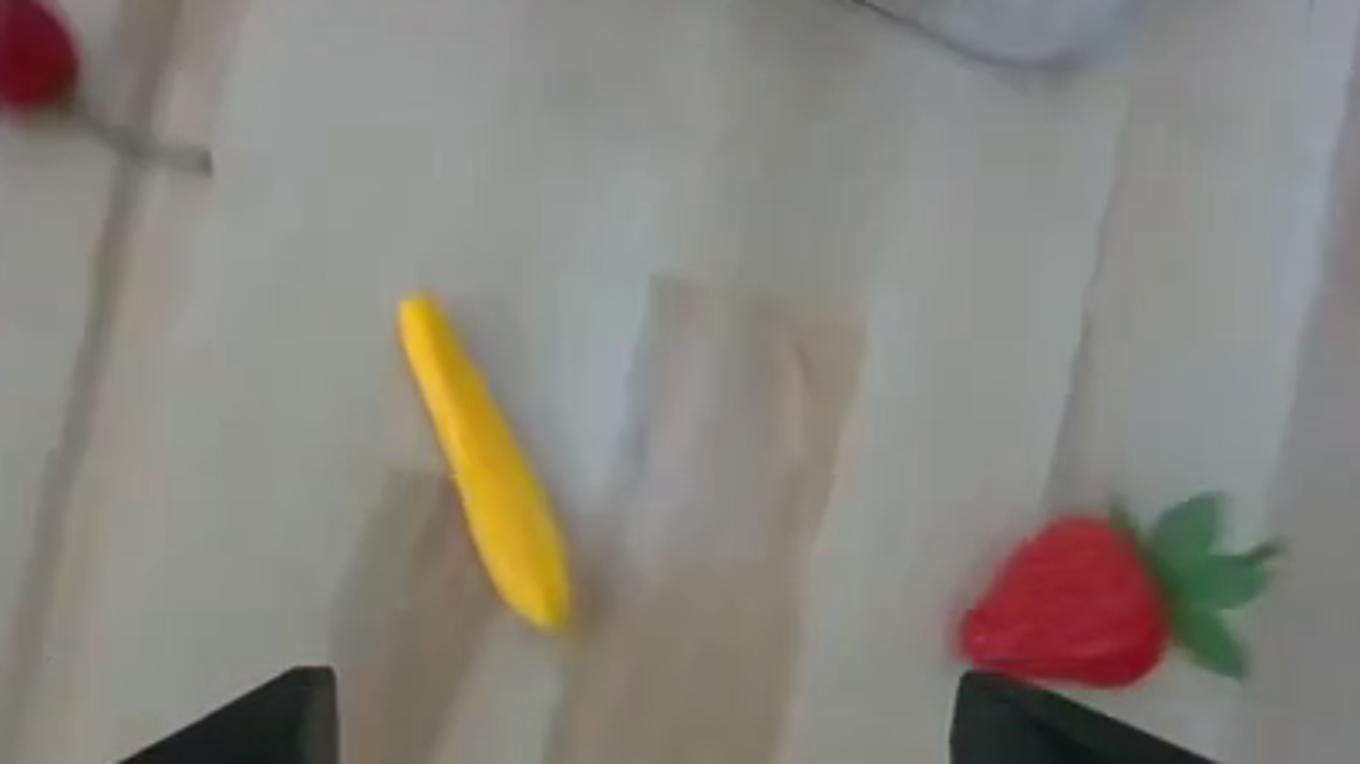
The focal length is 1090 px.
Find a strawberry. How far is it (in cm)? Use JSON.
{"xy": [1105, 594], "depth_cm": 19.2}
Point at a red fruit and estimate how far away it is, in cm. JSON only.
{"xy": [8, 31], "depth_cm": 18.9}
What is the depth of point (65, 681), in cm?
20.2
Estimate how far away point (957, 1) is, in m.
0.220
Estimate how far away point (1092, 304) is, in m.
0.220
